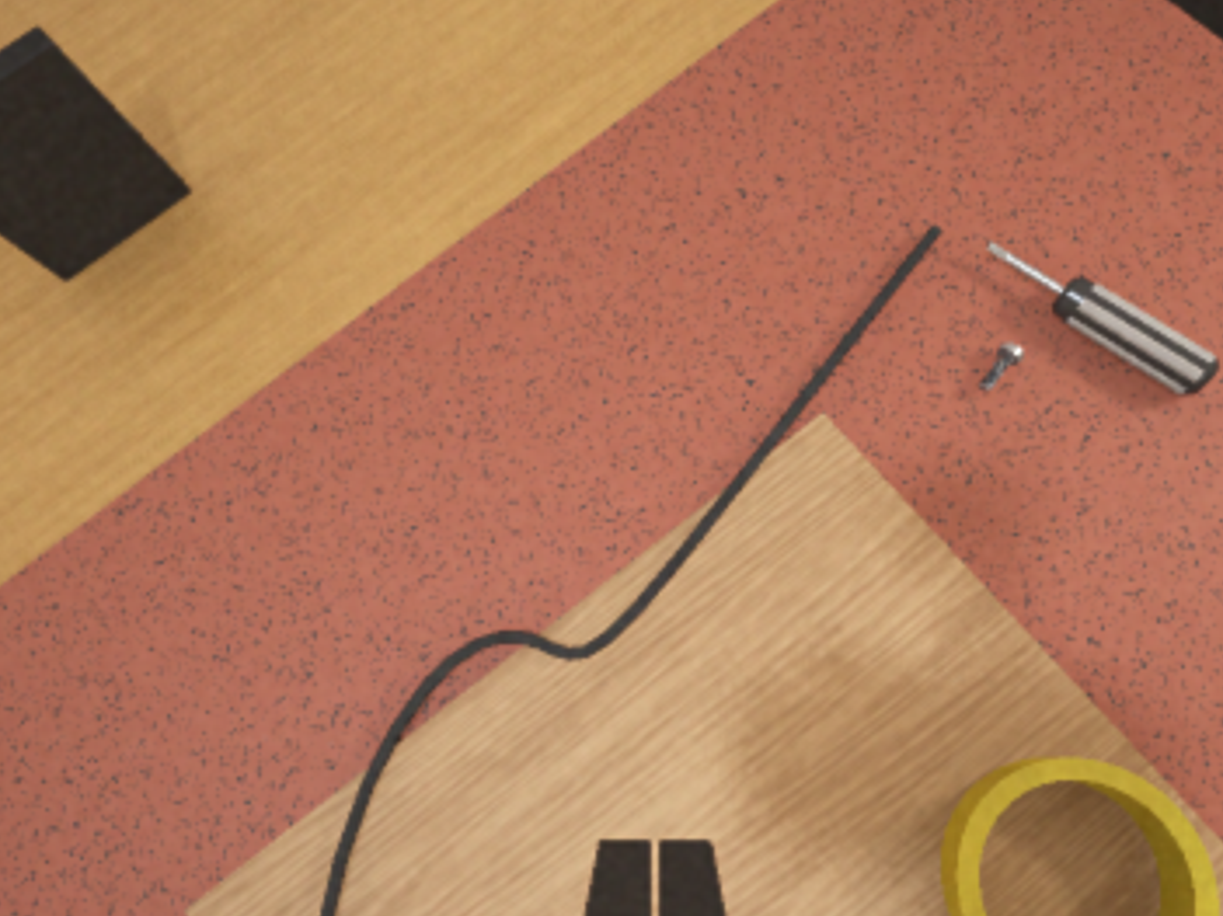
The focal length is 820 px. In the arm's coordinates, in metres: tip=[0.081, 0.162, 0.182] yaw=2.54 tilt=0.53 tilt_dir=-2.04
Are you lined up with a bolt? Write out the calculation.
Bolt: at (1001, 363)
Going straight down, the gripper lands at: (696, 797)
Offset right in the image ≈ 0.139 m
Offset up in the image ≈ 0.189 m
Image right, in the arm's axes = (cos(yaw), sin(yaw)) = (cos(2.54), sin(2.54)) = (-0.824, 0.566)
Image up, in the arm's axes = (-sin(yaw), cos(yaw)) = (-0.566, -0.824)
Move = offset right · image right + offset up · image up = 0.139 · (-0.824, 0.566) + 0.189 · (-0.566, -0.824) = (-0.222, -0.077) m
Goal = tip + move = (0.081, 0.162) + (-0.222, -0.077) = (-0.141, 0.085) m
Length of the move = √((-0.222)² + (-0.077)²) = 0.235 m
Lined up (within 0.02 m)? 0.235 ≥ 0.02, so no
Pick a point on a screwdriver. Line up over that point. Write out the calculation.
Screwdriver: at (1127, 329)
Going straight down, the gripper lands at: (696, 797)
Offset right in the image ≈ 0.189 m
Offset up in the image ≈ 0.198 m
Image right, in the arm's axes = (cos(yaw), sin(yaw)) = (cos(2.54), sin(2.54)) = (-0.824, 0.566)
Image up, in the arm's axes = (-sin(yaw), cos(yaw)) = (-0.566, -0.824)
Move = offset right · image right + offset up · image up = 0.189 · (-0.824, 0.566) + 0.198 · (-0.566, -0.824) = (-0.268, -0.056) m
Goal = tip + move = (0.081, 0.162) + (-0.268, -0.056) = (-0.187, 0.106) m
Length of the move = √((-0.268)² + (-0.056)²) = 0.274 m
Lined up before the move (within 0.02 m)? 0.274 ≥ 0.02, so no
